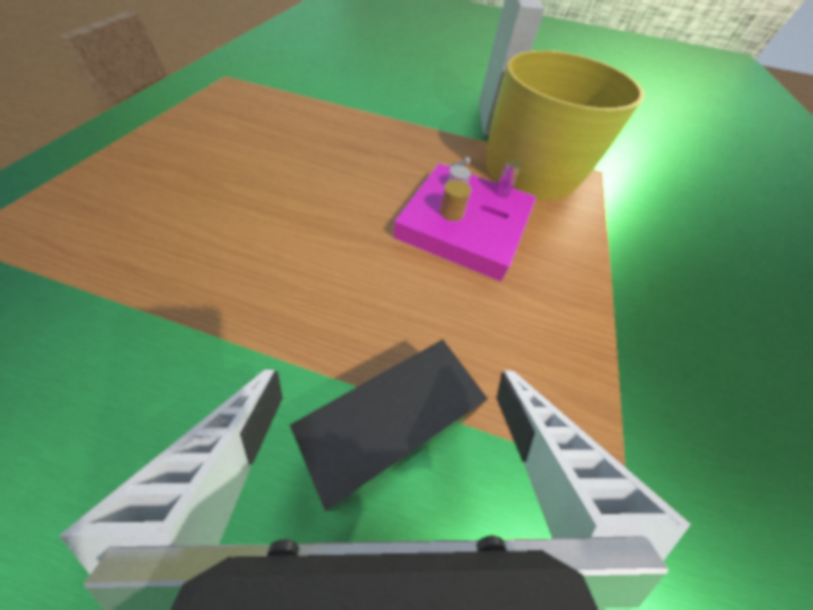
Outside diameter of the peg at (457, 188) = 18 mm
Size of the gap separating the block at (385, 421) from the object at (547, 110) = 171 mm
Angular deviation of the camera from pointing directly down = 34 deg
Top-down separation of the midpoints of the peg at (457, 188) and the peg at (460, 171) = 31 mm
